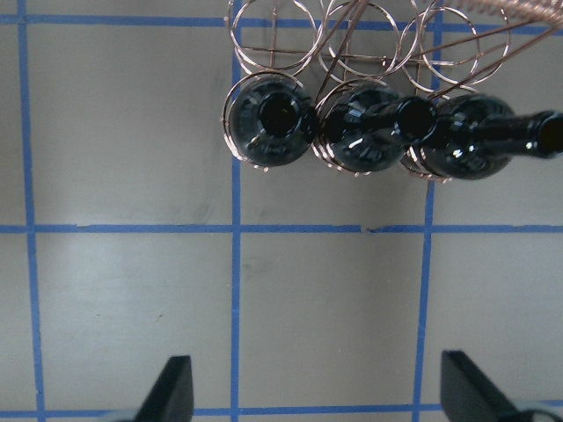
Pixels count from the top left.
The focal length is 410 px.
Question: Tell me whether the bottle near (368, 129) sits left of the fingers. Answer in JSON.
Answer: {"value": false}

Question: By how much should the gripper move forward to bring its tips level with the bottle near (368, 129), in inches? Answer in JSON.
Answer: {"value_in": 5.9}

